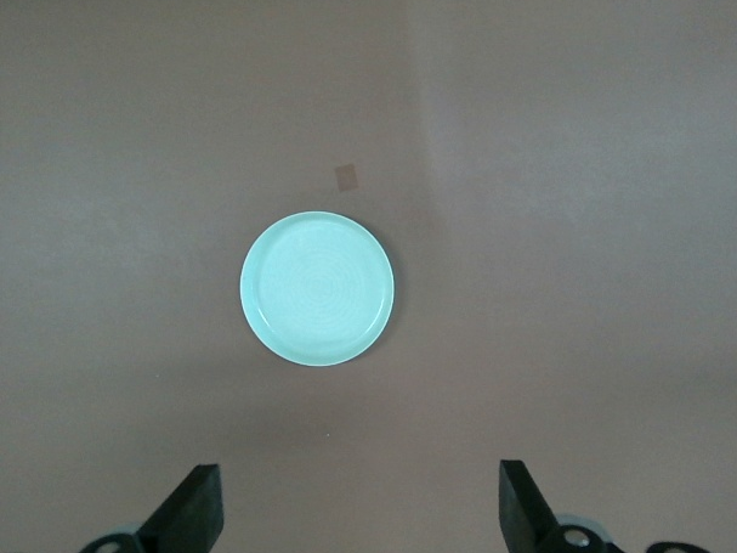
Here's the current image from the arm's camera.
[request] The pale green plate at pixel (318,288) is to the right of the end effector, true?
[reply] no
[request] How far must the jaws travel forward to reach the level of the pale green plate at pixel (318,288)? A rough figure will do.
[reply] 0.41 metres
